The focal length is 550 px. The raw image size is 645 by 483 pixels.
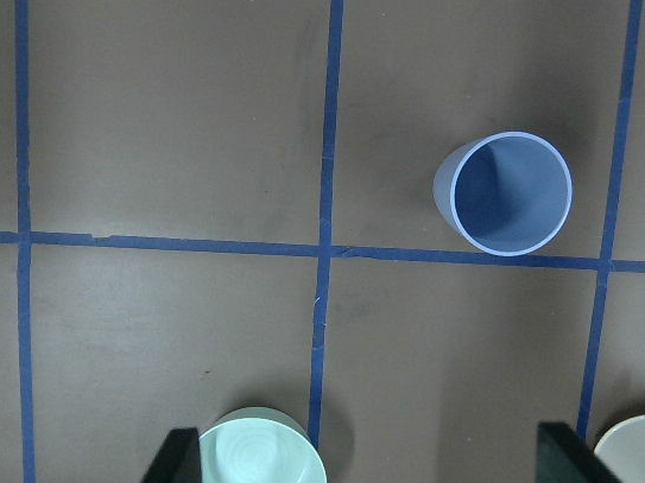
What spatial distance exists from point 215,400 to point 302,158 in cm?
21.9

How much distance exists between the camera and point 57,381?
46.9 cm

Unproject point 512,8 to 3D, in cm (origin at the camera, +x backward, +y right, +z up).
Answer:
(-43.0, 14.8, 18.2)

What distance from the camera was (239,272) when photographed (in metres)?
0.458

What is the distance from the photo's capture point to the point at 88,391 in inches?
18.54

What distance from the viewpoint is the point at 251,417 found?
0.437 m

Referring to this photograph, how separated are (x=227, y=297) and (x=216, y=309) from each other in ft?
0.045

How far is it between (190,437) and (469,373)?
1.241 feet

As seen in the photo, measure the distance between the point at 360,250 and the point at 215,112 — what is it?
161mm

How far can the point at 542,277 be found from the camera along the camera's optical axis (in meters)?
0.464

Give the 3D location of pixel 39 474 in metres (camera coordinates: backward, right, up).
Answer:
(-0.482, -0.246, -0.203)

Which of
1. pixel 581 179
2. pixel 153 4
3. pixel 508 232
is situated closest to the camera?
pixel 508 232

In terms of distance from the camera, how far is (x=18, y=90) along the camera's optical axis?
1.417ft

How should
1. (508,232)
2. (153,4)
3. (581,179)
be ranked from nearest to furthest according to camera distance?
(508,232), (153,4), (581,179)

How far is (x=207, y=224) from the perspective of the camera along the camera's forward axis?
0.451 meters

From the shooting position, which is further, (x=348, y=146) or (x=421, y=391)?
(x=421, y=391)

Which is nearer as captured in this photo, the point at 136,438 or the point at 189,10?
the point at 189,10

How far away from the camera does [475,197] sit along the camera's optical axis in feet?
1.474

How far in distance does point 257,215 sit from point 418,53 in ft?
0.595

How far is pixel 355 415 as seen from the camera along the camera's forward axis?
1.573 ft

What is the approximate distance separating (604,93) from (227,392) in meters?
0.396

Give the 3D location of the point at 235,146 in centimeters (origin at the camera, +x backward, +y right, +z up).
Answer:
(-44.2, -6.9, 7.6)

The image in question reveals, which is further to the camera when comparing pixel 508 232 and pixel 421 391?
pixel 421 391
